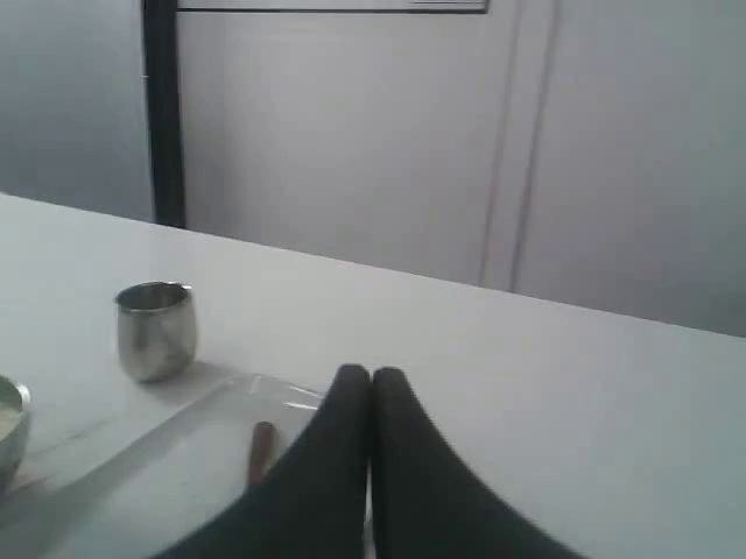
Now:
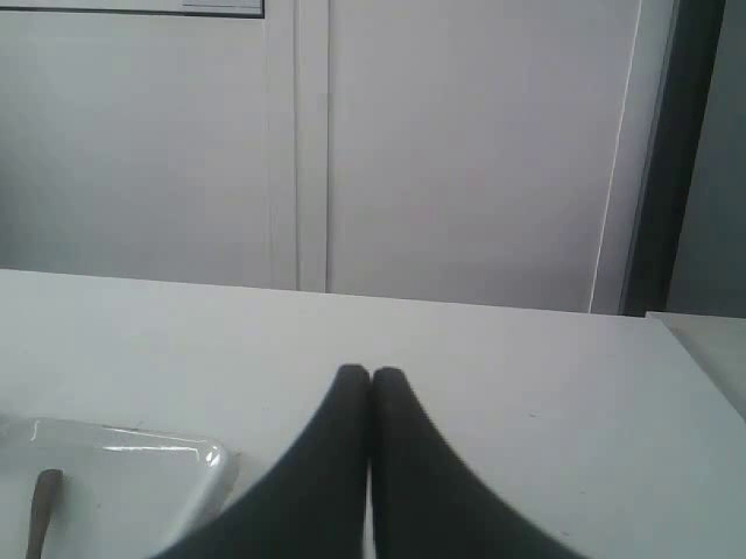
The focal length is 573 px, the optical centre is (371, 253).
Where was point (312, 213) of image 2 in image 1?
[509, 213]
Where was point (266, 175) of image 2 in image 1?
[466, 170]
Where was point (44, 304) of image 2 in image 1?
[263, 273]
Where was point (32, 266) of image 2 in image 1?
[250, 237]
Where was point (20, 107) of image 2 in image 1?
[256, 96]
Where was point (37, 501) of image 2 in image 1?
[253, 448]
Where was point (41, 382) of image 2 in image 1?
[258, 342]
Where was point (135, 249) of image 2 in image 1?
[337, 232]
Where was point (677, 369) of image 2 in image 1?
out of view
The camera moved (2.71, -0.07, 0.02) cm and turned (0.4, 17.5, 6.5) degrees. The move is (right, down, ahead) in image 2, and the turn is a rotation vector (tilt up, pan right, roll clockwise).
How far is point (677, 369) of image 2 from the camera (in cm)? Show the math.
In image 1: out of view, so can't triangulate
Depth ~ 55.9 cm
